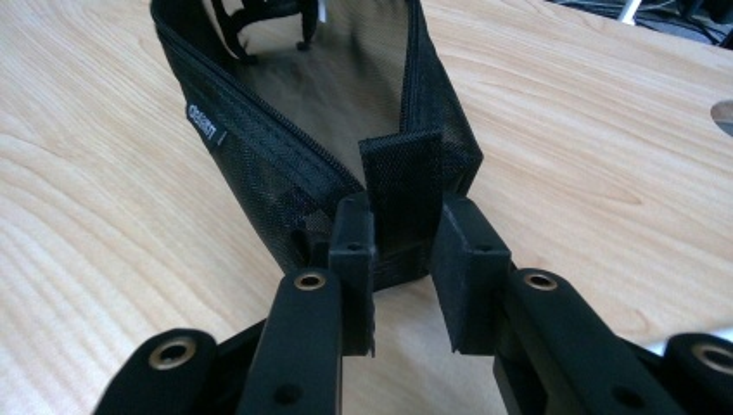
From where the picture was taken, the pouch at (261, 165) is about 10.8 centimeters away.
The range from the camera to pixel (146, 35) is 28.0 centimeters.
Seen from the camera, pixel (605, 251) lies at a depth of 16.2 centimeters.
